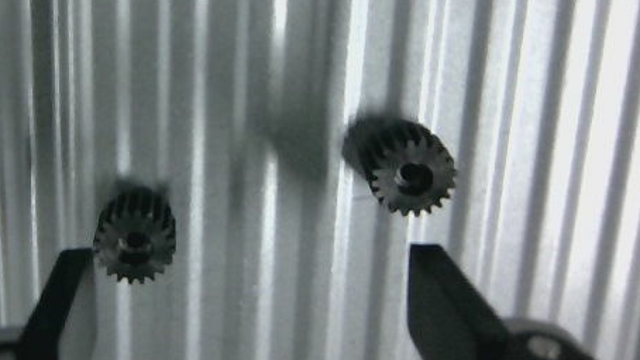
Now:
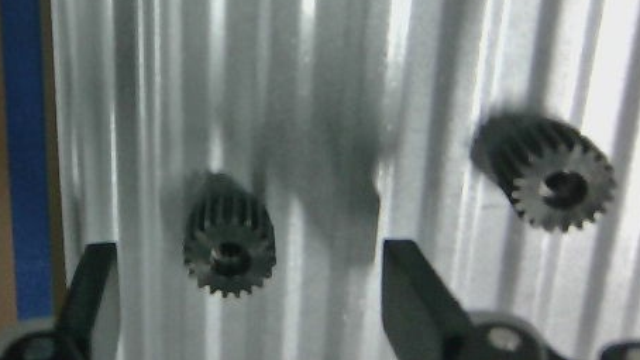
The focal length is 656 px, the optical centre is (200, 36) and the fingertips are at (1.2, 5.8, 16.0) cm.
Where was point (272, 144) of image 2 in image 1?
[173, 145]
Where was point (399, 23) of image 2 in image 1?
[278, 39]
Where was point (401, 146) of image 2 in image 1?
[283, 146]
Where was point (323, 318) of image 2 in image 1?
[222, 304]
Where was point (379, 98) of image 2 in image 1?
[264, 103]
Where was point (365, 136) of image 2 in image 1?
[254, 137]
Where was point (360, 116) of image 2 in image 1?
[248, 120]
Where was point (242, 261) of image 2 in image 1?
[145, 250]
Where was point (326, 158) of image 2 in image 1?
[220, 157]
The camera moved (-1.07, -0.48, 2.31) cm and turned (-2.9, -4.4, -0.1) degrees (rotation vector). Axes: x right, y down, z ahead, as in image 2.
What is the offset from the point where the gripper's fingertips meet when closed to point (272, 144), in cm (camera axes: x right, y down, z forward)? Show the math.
Match in image 1: (173, 145)
Lens distortion: small
Corrected for the turn = (173, 145) rotated by (2.9, 4.4, 0.1) degrees = (223, 111)
Disparity in x = 223 - 272 = -49 px
Pixels from centre = 223 - 200 = 23 px
Depth = (focal length * move right - pixels from centre * move ahead) / disparity = (656 * (-1.07) - 23 * 2.31) / (-49) = (-701.92 - 53.13) / (-49) = -755.05 / (-49) = 15.4 cm
Right of the camera = (x - centre x) * depth / focal length = (272 - 200) * 15.4 / 656 = 1.7 cm
Down from the camera = (y - centre y) * depth / focal length = (144 - 36) * 15.4 / 656 = 2.5 cm
From the fingertips = (right, down, depth) - fingertips = (1.7, 2.5, 15.4) - (1.2, 5.8, 16.0) = (0.5, -3.3, -0.6) cm
Between the fingers? no
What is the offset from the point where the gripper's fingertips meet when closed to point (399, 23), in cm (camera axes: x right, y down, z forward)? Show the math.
Match in image 1: (278, 39)
Lens distortion: small
Corrected for the turn = (278, 39) rotated by (2.9, 4.4, 0.1) degrees = (330, 6)
Disparity in x = 330 - 399 = -69 px
Pixels from centre = 330 - 200 = 130 px
Depth = (focal length * move right - pixels from centre * move ahead) / disparity = (656 * (-1.07) - 130 * 2.31) / (-69) = (-701.92 - 300.3) / (-69) = -1002.22 / (-69) = 14.5 cm
Right of the camera = (x - centre x) * depth / focal length = (399 - 200) * 14.5 / 656 = 4.4 cm
Down from the camera = (y - centre y) * depth / focal length = (23 - 36) * 14.5 / 656 = -0.3 cm
From the fingertips = (right, down, depth) - fingertips = (4.4, -0.3, 14.5) - (1.2, 5.8, 16.0) = (3.2, -6.1, -1.5) cm
Between the fingers? no
